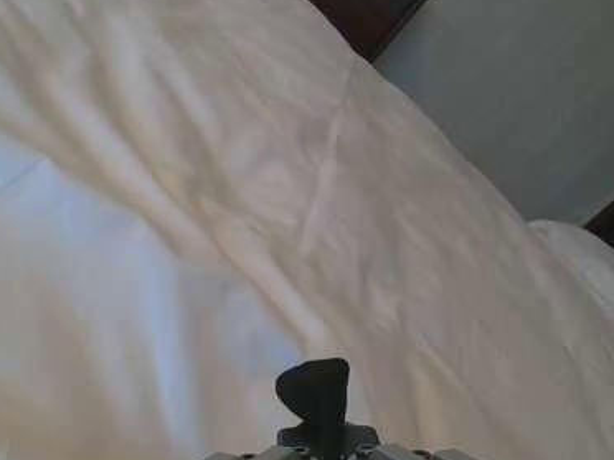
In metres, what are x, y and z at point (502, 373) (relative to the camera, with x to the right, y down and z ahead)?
(0.163, 0.120, 0.539)

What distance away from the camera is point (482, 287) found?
26.93 inches

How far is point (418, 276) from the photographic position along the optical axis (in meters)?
0.552

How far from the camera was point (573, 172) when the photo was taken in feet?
11.926

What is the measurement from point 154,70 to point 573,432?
460 mm

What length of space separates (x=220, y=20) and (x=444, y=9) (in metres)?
2.809

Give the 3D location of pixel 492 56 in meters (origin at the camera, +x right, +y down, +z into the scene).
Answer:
(0.945, -0.876, 3.437)

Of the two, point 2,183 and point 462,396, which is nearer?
point 2,183

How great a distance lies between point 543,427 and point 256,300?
1.097ft

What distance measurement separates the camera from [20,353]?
213mm

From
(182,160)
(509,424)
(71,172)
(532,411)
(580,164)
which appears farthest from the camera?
(580,164)

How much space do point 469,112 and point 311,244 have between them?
3293mm

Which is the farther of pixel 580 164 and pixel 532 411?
pixel 580 164

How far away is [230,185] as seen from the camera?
0.434 m

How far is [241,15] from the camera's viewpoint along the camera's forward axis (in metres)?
0.901

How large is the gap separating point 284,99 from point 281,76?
83 mm

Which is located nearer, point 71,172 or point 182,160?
point 71,172

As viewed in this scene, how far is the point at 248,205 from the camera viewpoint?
0.423 m

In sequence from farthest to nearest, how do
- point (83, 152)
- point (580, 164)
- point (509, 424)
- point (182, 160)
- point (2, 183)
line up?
point (580, 164) > point (509, 424) > point (182, 160) > point (83, 152) > point (2, 183)

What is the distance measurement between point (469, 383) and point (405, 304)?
7.4cm

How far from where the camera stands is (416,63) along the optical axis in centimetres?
346.8

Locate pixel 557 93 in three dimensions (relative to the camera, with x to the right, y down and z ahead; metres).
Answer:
(1.295, -0.703, 3.486)

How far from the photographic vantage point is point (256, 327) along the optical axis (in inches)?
11.35
